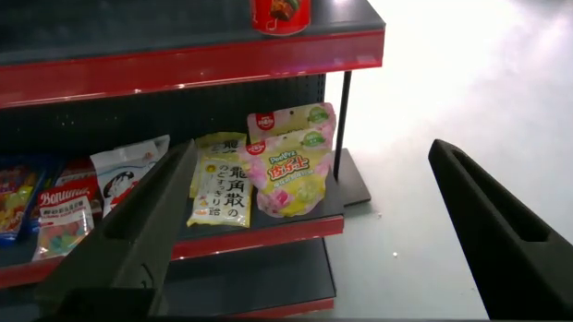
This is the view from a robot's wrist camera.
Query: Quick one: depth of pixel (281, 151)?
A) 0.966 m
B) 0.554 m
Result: B)
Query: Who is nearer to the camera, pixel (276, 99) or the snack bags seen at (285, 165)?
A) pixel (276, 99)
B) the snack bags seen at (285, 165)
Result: B)
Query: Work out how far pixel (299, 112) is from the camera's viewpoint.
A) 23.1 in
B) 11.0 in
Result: A)
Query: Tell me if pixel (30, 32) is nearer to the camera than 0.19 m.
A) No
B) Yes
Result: A)
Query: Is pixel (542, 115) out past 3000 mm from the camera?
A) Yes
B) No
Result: B)
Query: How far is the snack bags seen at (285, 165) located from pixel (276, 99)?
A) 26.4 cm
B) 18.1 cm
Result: A)
